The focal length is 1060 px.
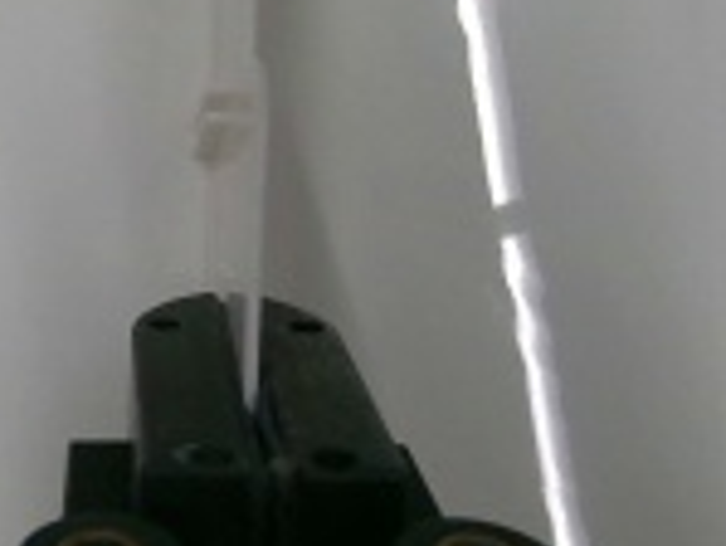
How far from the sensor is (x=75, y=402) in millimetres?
173

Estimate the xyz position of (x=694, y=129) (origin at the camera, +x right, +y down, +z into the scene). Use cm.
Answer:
(5.7, -2.5, 20.7)

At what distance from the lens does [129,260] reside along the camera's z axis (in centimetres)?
17.9

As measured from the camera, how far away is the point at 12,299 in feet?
0.568

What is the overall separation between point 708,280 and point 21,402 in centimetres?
12.2

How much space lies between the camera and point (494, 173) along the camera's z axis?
0.197 m

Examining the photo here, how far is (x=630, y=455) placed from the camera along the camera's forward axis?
19.5 cm

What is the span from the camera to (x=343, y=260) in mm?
187

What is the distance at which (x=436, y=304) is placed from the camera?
0.626 feet

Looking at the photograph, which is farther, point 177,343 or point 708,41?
point 708,41

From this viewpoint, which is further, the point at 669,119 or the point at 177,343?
the point at 669,119

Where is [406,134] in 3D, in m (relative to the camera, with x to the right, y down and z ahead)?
(0.007, -0.024, 0.194)

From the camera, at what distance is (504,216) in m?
0.196

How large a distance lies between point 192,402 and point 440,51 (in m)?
0.116

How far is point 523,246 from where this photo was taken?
0.643ft

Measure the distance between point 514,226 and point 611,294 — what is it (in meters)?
0.021

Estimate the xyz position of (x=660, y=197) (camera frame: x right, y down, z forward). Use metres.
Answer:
(0.050, -0.013, 0.204)

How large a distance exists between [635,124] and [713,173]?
0.053 feet

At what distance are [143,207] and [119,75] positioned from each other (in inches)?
0.95

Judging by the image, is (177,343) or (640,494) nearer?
(177,343)

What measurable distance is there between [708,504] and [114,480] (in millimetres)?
128
